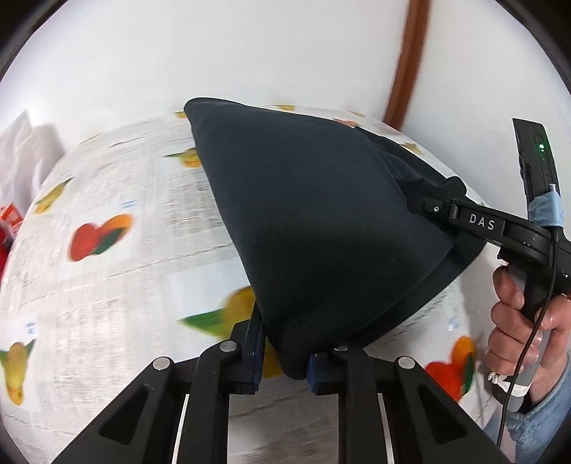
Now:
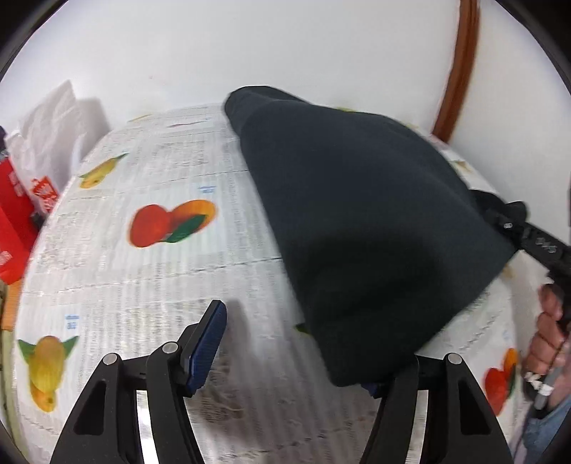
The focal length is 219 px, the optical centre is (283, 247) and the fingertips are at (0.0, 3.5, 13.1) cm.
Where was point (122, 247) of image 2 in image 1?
[64, 262]
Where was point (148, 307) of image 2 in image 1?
[79, 309]
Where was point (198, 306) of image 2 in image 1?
[112, 305]
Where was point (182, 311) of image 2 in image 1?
[101, 310]
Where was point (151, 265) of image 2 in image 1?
[82, 274]
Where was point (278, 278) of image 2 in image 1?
[171, 277]
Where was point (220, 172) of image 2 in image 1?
[142, 187]
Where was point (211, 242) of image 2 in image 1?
[123, 251]
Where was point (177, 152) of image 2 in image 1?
[113, 171]
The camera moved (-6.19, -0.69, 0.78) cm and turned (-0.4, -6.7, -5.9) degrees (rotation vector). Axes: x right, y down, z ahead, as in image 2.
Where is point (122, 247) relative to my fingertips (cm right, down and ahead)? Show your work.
In image 1: (64, 262)
Lens distortion: too large to triangulate
Estimated depth ≈ 14.3 cm
Right of the camera ≈ -13.0 cm
Down from the camera ≈ 0.0 cm
From the fingertips = (right, down, depth) - fingertips = (-13.0, 0.0, 14.3) - (0.0, 3.5, 13.1) = (-13.0, -3.5, 1.2) cm
Would the fingertips close on that exact spot? no
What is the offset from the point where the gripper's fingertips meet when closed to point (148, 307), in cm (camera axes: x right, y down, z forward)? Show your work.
In image 1: (79, 309)
Lens distortion: too large to triangulate
Estimated depth ≈ 11.8 cm
Right of the camera ≈ -8.7 cm
Down from the camera ≈ 3.9 cm
From the fingertips = (right, down, depth) - fingertips = (-8.7, 3.9, 11.8) - (0.0, 3.5, 13.1) = (-8.7, 0.4, -1.3) cm
Would the fingertips close on that exact spot? no
